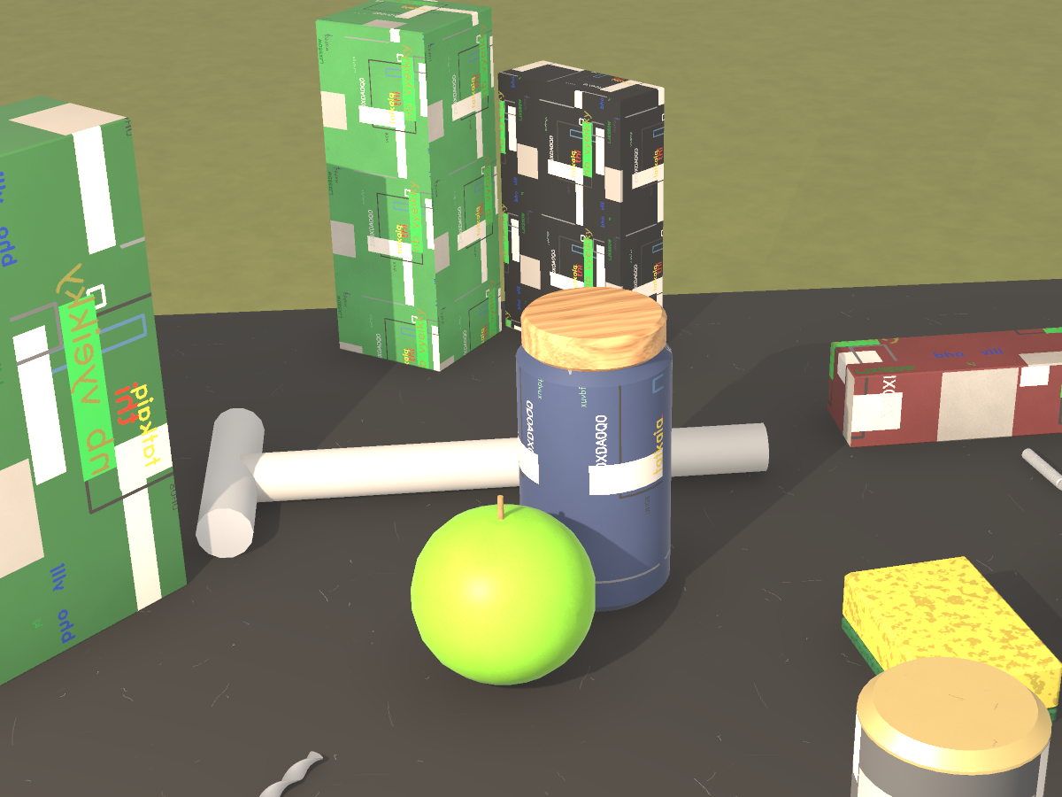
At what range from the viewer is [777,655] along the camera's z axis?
0.757m

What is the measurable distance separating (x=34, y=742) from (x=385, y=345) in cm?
38.9

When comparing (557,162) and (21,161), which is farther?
(557,162)

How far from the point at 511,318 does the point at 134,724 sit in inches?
16.97

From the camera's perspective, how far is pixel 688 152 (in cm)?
352.6

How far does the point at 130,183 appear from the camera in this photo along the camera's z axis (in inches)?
28.92

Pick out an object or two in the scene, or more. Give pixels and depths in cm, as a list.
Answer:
- jar (600, 431): 74.7 cm
- box (580, 183): 100.5 cm

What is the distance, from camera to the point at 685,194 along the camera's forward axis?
3.295 metres

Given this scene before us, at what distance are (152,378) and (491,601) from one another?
0.186 meters

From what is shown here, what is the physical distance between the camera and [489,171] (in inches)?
40.68

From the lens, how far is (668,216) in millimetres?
3186

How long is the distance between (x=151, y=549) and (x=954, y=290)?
56.6cm

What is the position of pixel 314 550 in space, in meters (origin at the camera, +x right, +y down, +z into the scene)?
(-0.103, 0.072, 0.847)

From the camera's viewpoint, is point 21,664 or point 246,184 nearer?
point 21,664

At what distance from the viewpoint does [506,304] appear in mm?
1083

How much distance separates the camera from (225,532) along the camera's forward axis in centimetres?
83.7

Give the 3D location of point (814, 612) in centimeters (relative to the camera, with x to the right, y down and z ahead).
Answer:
(12.6, 9.5, 78.7)

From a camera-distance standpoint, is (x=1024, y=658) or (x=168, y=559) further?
(x=168, y=559)
